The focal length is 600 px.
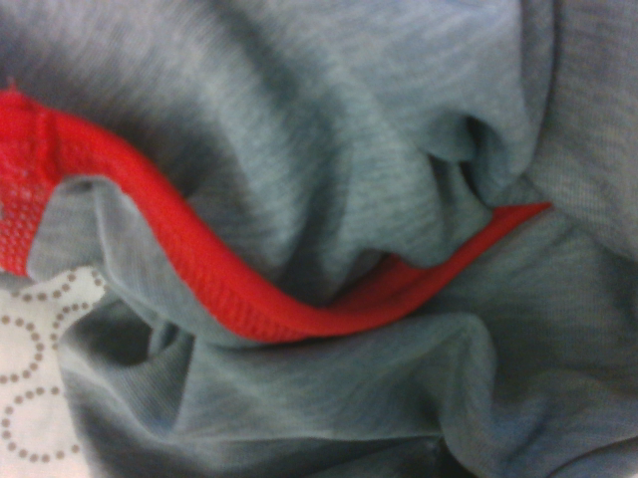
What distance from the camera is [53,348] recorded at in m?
0.156

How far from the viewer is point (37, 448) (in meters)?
0.155

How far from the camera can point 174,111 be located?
96 millimetres

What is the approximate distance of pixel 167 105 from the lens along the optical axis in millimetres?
96

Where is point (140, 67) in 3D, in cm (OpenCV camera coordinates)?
(-2.9, -2.6, 9.7)

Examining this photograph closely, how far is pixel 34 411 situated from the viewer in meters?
0.156

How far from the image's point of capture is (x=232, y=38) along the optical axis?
0.090 m

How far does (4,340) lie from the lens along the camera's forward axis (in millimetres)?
156

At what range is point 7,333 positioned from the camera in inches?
6.15

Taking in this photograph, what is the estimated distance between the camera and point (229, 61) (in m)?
0.090
